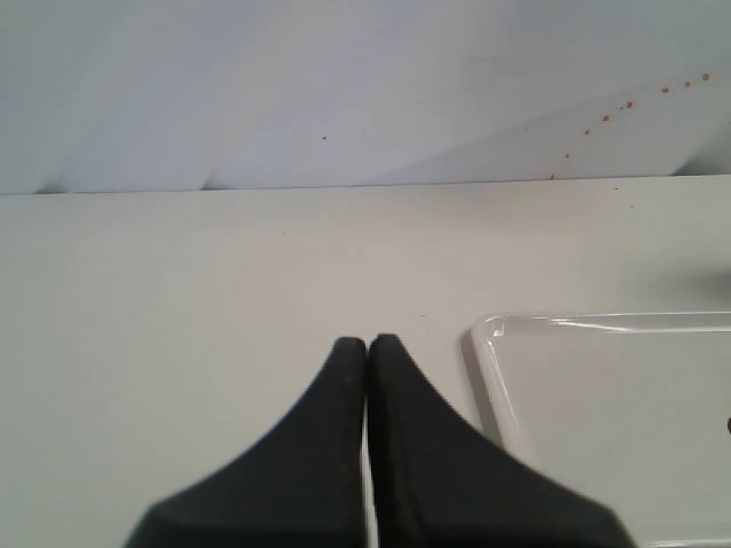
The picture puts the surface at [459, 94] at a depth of 0.608m.
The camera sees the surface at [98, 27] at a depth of 0.561m.
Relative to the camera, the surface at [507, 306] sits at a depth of 0.459m.
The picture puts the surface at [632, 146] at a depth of 0.665m.
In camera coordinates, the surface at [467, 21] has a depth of 0.562m.
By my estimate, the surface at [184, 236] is 0.579m from the camera.
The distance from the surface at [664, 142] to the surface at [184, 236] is 0.553m.
